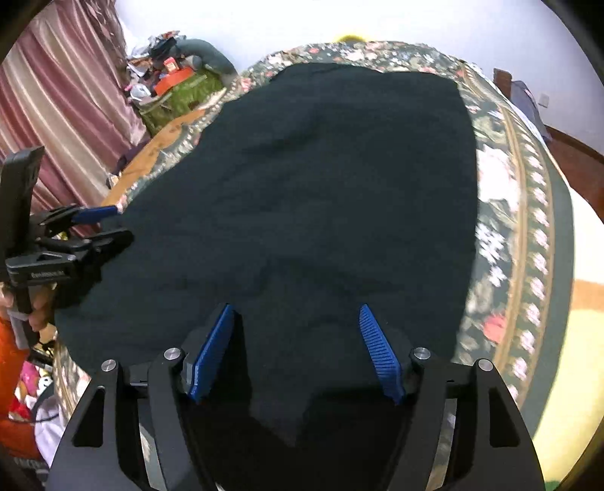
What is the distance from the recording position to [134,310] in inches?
5.19

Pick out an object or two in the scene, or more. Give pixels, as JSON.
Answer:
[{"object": "orange sleeve", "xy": [11, 378]}]

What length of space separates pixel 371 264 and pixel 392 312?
2.9 cm

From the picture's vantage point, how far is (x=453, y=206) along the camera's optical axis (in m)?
0.129

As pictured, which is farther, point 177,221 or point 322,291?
point 177,221

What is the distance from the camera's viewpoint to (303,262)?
12.7 cm

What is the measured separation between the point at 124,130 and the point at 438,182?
202.6 cm

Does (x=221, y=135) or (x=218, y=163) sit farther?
(x=221, y=135)

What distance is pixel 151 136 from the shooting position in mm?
1477

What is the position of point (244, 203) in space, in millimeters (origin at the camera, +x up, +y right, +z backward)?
(33, -35, -158)

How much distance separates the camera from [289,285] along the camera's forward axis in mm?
123

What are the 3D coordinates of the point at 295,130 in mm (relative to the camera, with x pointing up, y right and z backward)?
(108, 0, -190)

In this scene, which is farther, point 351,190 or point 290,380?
point 351,190

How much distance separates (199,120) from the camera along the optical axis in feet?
1.735

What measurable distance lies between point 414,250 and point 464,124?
15.0 cm

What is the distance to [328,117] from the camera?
190mm

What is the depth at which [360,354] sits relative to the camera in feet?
0.352

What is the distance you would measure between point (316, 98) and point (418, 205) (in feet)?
0.538
